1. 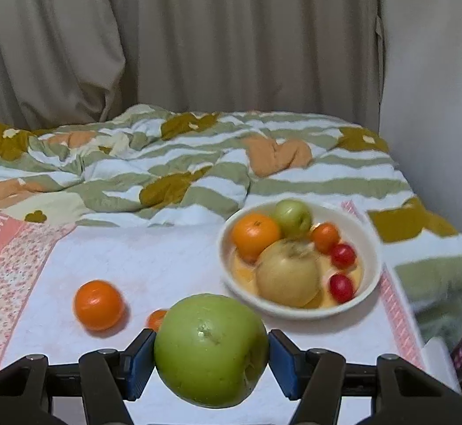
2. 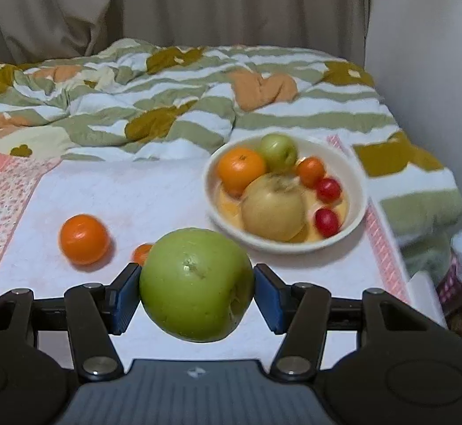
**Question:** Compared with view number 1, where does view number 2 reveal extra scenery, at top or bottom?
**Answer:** Bottom.

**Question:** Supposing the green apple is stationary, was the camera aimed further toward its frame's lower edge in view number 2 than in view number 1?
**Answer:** Yes.

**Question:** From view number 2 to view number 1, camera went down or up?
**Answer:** Up.

